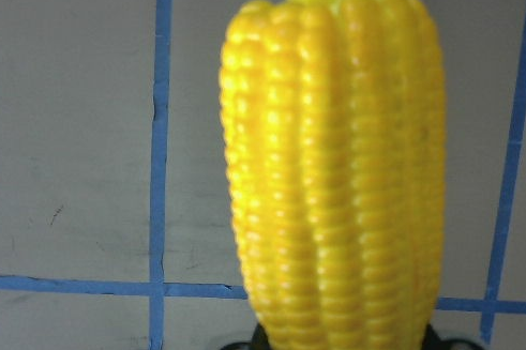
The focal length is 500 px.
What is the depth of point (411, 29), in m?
0.096
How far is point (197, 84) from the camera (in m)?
0.328
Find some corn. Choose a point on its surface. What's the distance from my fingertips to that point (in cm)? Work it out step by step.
Where the fingertips would meet: pixel (334, 310), depth ≈ 16.0 cm
Corn: pixel (332, 99), depth ≈ 9.2 cm
Ahead = object depth − fingertip depth = 9.2 − 16.0 = -6.8 cm
Right of the fingertips ≈ -0.5 cm
Down from the fingertips ≈ -6.4 cm
Total distance = √(ahead² + right² + down²) = √((-6.8)² + (-0.5)² + (-6.4)²) = 9.4 cm
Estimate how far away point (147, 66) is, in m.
0.325
